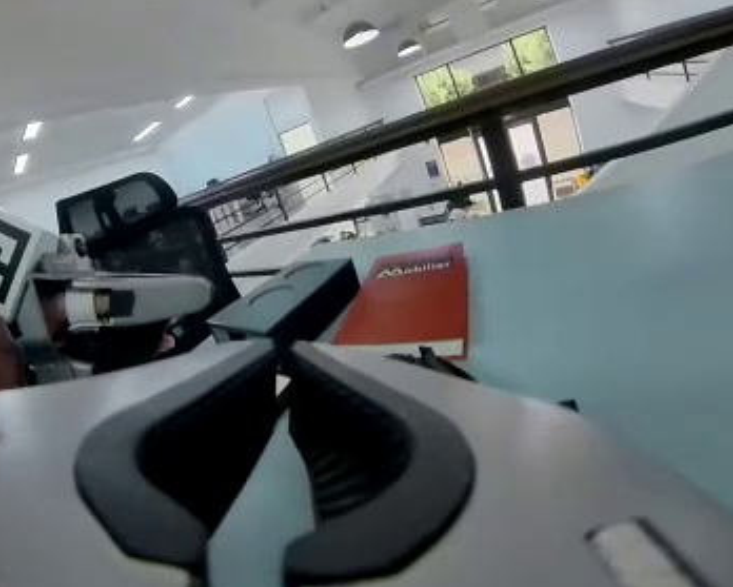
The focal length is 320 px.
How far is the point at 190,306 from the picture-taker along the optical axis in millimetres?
217

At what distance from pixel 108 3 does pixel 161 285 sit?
417.9 cm

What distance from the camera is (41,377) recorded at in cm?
16.9

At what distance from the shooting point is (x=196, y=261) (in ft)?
2.887

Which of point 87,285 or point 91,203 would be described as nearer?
point 87,285

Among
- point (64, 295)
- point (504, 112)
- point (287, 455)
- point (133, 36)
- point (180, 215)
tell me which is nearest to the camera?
point (64, 295)

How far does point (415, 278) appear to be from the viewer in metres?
0.530

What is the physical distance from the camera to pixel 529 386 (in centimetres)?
33.7

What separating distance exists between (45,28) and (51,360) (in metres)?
3.880

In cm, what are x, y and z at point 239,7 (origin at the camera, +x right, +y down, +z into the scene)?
(-167.5, -403.1, 303.7)

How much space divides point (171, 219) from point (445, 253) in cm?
77.0

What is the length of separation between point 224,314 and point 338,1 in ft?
18.803

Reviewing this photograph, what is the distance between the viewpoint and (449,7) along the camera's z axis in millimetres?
4427

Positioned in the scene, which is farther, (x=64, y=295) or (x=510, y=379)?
(x=510, y=379)

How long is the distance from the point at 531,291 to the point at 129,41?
4243 mm

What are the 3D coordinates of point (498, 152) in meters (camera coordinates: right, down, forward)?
(0.350, -0.334, 0.755)

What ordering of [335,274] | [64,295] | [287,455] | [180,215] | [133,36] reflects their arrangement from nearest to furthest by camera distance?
[64,295], [287,455], [335,274], [180,215], [133,36]

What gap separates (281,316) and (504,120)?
710 millimetres

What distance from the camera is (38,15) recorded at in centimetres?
117.1

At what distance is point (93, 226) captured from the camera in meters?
0.614

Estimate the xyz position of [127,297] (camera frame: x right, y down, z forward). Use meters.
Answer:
(-0.159, 0.013, 0.183)

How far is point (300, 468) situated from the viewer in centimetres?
32.7

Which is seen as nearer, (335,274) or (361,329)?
(361,329)
